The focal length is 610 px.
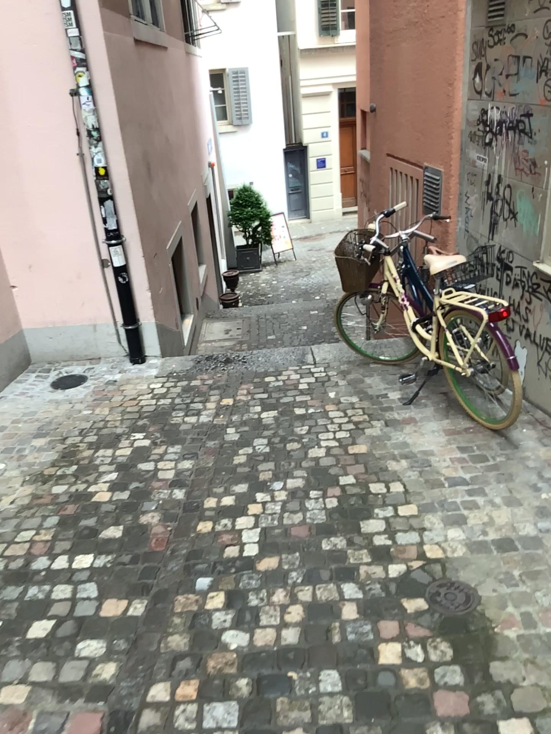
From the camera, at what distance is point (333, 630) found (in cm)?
209

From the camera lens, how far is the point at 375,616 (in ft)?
6.99

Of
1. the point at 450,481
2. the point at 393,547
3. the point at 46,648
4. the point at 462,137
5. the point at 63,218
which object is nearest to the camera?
the point at 46,648

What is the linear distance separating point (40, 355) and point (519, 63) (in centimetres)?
398

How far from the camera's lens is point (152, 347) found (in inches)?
195

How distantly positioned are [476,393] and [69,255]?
314cm

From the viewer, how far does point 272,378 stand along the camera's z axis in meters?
4.45

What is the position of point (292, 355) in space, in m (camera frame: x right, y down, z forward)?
(0.15, -0.03, 4.90)

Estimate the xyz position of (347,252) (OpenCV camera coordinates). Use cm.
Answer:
(52, -76, 432)

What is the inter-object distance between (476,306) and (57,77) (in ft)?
10.4

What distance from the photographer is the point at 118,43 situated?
448 cm

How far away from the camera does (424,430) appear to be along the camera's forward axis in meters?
3.46

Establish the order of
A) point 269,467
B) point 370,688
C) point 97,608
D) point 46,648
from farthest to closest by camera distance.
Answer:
point 269,467, point 97,608, point 46,648, point 370,688

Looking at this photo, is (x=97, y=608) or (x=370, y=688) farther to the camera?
(x=97, y=608)

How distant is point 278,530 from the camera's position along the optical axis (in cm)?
268

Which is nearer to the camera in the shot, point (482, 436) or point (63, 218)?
point (482, 436)

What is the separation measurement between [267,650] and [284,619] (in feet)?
0.49

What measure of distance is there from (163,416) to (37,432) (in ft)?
2.57

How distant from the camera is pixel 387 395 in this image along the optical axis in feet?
13.0

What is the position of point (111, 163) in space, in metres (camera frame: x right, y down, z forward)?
(-1.16, -1.40, 4.36)

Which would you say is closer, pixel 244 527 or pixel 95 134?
pixel 244 527

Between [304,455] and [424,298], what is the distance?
1.40 metres

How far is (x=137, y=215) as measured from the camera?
15.3ft
